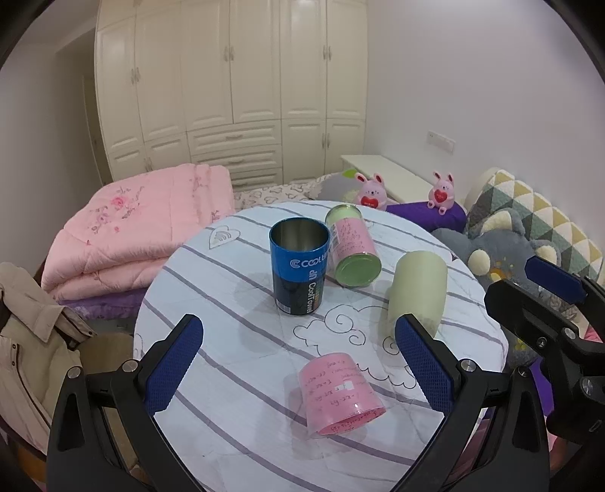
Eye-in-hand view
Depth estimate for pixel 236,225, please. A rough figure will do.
45 centimeters.

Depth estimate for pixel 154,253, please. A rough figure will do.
70 centimeters.

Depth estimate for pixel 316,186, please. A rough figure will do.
146 centimeters.

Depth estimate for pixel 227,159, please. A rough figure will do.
181 centimeters.

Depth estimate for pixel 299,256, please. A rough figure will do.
23 centimeters.

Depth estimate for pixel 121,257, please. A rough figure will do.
65 centimeters.

